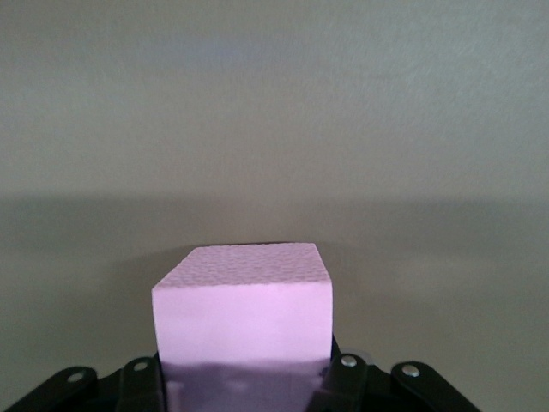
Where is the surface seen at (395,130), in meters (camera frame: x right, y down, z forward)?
(0.061, -0.040, 0.171)

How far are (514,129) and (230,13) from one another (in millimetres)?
156

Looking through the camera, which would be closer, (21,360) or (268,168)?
(268,168)

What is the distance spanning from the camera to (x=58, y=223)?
0.17 m

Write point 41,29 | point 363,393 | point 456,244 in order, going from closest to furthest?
1. point 363,393
2. point 41,29
3. point 456,244

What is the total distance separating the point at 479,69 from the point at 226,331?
0.567 feet

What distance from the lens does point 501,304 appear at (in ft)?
0.61

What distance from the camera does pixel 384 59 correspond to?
16.4cm

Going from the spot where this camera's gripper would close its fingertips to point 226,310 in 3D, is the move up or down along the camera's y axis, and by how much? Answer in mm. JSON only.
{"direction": "up", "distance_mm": 26}

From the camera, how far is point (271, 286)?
4.23 inches

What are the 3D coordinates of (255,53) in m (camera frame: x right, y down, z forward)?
(-0.010, -0.073, 0.157)

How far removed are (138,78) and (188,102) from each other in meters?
0.03

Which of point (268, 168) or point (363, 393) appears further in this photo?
point (268, 168)

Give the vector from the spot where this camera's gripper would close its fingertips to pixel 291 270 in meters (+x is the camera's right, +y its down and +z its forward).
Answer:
(0.016, -0.036, -0.041)

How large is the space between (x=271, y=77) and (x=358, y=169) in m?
0.06

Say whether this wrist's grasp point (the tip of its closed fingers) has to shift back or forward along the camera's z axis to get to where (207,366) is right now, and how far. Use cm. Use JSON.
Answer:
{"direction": "back", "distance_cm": 5.1}

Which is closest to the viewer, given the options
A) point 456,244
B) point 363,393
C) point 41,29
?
point 363,393

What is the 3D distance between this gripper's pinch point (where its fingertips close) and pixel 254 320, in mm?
59

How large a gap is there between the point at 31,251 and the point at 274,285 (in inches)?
5.73

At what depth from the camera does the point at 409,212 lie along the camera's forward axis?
17.9 cm

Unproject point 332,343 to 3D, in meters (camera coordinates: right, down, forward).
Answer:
(0.022, 0.053, 0.128)

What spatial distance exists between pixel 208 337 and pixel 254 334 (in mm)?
15

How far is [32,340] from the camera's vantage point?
185 millimetres

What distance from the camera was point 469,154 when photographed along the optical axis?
0.17 metres

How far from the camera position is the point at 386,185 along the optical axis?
0.577 ft

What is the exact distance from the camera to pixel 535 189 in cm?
17.9
